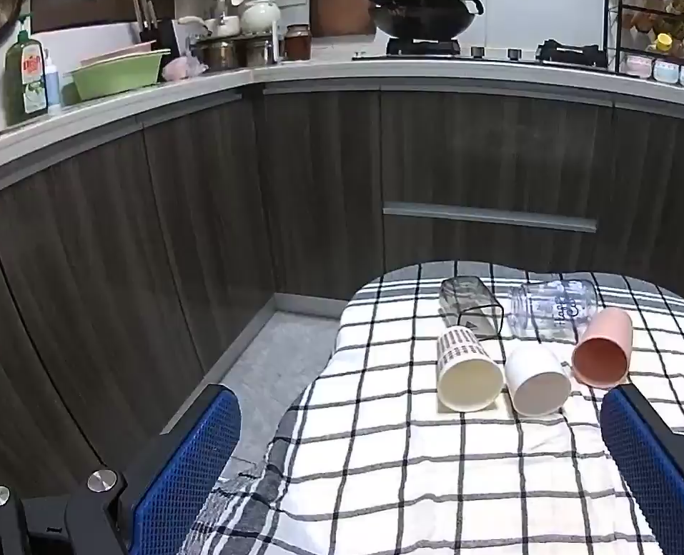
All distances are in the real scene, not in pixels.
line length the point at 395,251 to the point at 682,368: 895 millimeters
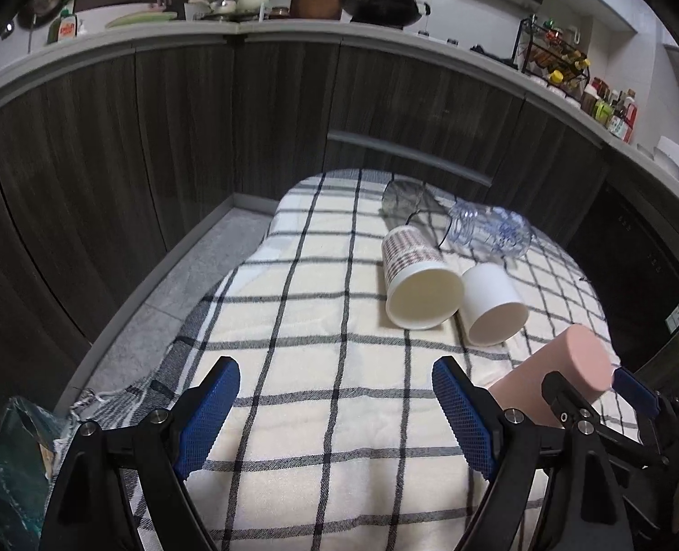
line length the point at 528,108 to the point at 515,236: 658 millimeters
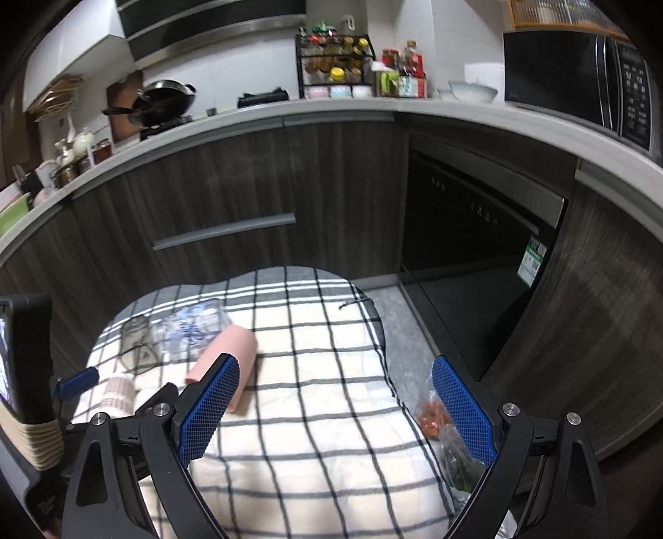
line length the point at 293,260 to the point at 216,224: 332 millimeters
